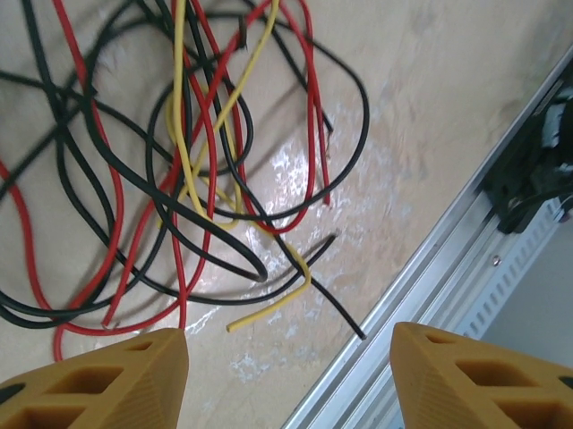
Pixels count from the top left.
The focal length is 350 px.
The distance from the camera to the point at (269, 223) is 19.4 centimeters.
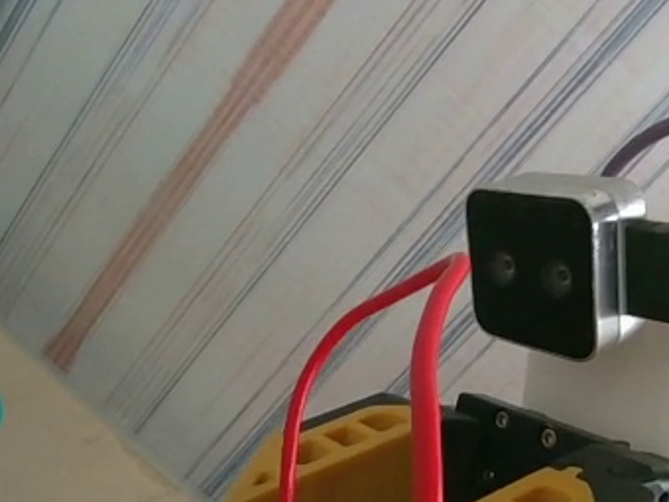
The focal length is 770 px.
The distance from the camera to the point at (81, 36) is 77.5 centimeters.
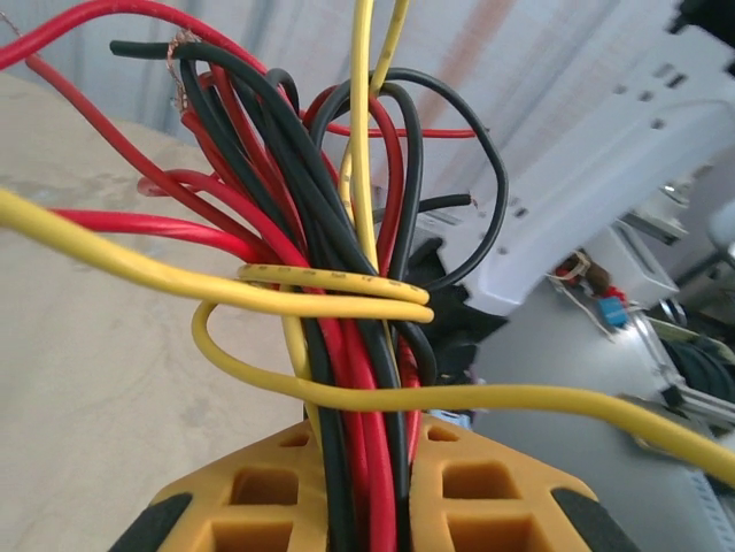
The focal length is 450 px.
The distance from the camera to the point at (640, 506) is 48.4 centimeters.
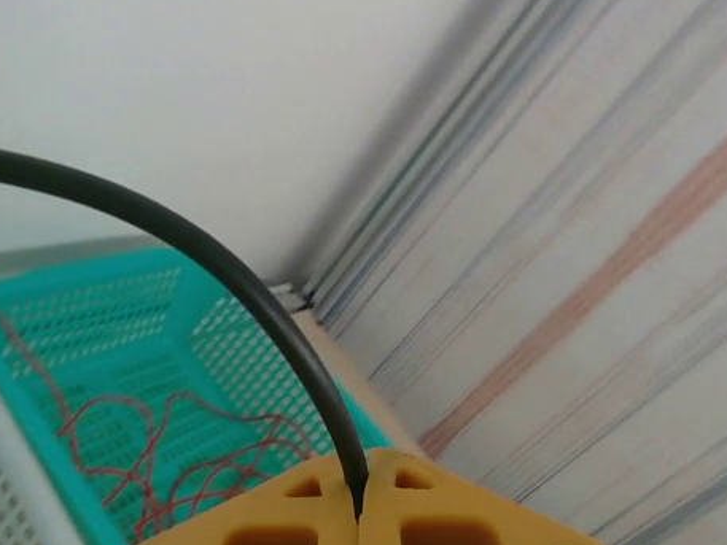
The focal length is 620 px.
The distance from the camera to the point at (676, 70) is 61.1 centimeters.
